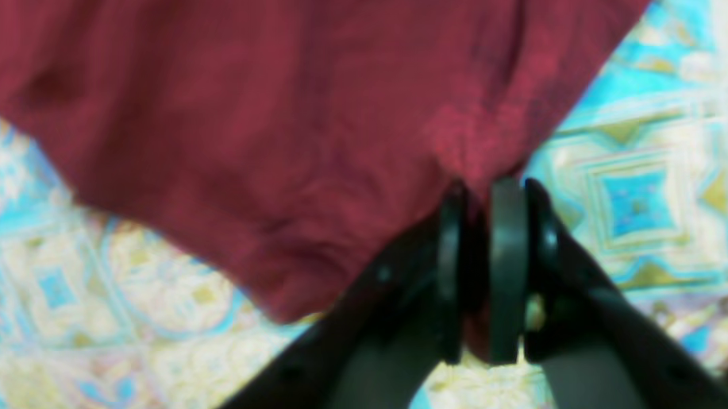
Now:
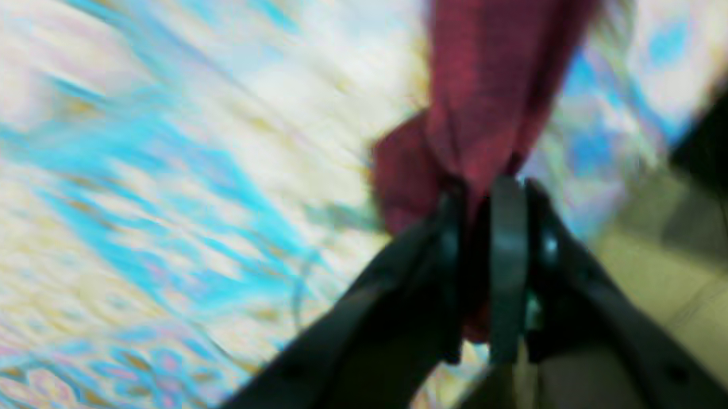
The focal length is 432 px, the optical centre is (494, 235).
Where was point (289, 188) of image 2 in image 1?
[443, 387]
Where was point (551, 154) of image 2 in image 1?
hidden
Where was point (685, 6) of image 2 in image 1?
[710, 340]
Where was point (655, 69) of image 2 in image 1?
hidden
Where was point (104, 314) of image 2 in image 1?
out of view
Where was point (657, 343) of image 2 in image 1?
on the gripper
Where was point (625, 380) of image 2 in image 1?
on the gripper
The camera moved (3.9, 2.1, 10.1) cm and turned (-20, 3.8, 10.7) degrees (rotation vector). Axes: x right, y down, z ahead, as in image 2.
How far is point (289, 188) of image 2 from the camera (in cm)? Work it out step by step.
Same point in image 1: (443, 387)
Lens distortion: small
Corrected for the turn = (443, 387) rotated by (20, -3.8, -10.7) degrees = (432, 241)
Parallax in x = 432 - 289 = 143 px
Pixels from centre = 432 - 494 = -62 px
Depth = (focal length * move right - pixels from centre * move ahead) / parallax = (432 * 3.9 - (-62) * 10.1) / 143 = (1684.8 - (-626.2)) / 143 = 2311 / 143 = 16.2 cm
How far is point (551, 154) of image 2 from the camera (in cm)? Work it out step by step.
Same point in image 1: hidden, so can't triangulate
Depth by eye: about 15.1 cm
